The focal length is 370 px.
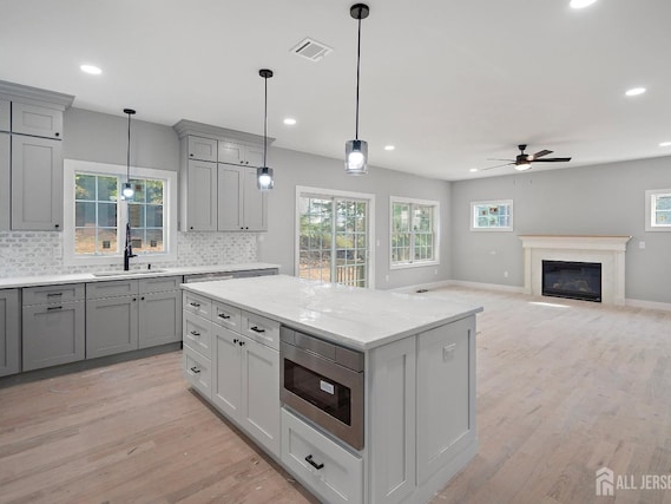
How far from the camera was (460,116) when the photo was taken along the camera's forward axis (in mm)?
4313

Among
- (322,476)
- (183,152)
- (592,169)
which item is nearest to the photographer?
(322,476)

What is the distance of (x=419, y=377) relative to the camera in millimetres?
1793

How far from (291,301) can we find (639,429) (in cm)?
258

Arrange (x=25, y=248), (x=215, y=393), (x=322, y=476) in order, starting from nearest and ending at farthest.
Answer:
1. (x=322, y=476)
2. (x=215, y=393)
3. (x=25, y=248)

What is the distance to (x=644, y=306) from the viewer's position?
21.6 ft

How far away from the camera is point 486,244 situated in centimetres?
881

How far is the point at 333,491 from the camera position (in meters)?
1.73

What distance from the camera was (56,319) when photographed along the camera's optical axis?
3.55m

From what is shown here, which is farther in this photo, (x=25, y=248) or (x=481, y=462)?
(x=25, y=248)

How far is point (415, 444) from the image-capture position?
1788 millimetres

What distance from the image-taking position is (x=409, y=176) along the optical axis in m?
8.27

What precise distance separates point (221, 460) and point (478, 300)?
20.4 feet

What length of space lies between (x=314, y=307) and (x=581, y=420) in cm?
216

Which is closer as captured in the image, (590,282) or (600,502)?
(600,502)

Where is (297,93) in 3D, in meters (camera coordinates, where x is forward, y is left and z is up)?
(3.69, 0.37, 1.58)

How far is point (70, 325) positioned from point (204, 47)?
9.36ft

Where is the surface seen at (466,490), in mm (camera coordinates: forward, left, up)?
(1948, -698, -1267)

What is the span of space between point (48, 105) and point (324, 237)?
4.15 metres

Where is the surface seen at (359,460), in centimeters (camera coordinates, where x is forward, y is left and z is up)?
(159, -10, -90)

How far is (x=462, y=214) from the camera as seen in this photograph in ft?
30.4

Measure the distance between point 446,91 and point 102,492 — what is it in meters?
4.00

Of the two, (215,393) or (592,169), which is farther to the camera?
(592,169)
